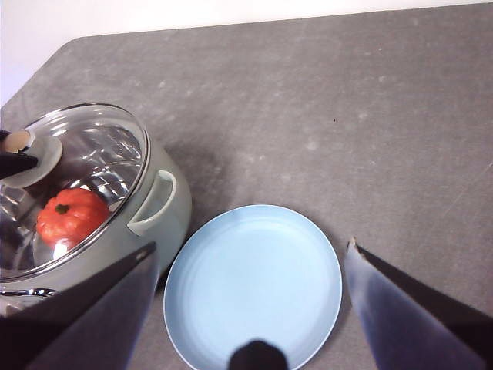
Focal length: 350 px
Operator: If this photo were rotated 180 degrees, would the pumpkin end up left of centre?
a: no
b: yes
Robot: a
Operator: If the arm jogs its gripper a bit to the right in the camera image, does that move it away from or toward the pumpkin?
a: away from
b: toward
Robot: a
